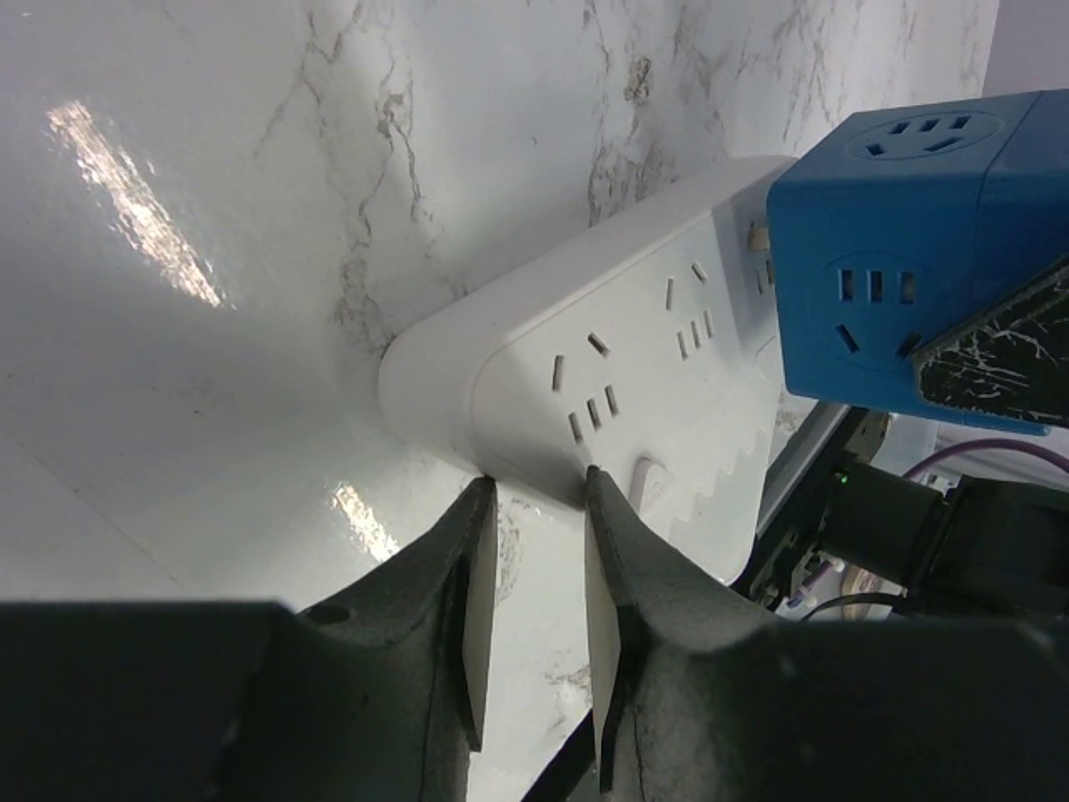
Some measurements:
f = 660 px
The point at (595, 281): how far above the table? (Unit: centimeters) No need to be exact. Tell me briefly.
Measured up from the table, the point at (595, 281) is at 3 cm.

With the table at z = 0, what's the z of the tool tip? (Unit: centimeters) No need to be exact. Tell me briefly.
To bring its tips level with the table, the hand must descend 3 cm.

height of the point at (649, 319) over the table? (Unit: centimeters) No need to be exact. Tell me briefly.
Measured up from the table, the point at (649, 319) is at 3 cm.

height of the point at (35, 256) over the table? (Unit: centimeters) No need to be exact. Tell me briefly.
Relative to the table, the height of the point at (35, 256) is 0 cm.

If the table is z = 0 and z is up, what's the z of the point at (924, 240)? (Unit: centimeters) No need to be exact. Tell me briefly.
Measured up from the table, the point at (924, 240) is at 8 cm.

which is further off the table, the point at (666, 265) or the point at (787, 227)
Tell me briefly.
The one that's higher is the point at (787, 227).

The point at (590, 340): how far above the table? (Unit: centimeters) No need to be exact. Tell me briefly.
The point at (590, 340) is 3 cm above the table.

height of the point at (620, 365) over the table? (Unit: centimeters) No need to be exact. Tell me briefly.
Relative to the table, the height of the point at (620, 365) is 3 cm.

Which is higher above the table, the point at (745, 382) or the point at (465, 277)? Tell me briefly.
The one that's higher is the point at (745, 382).

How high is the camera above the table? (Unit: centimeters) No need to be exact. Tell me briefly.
The lens's height over the table is 12 cm.

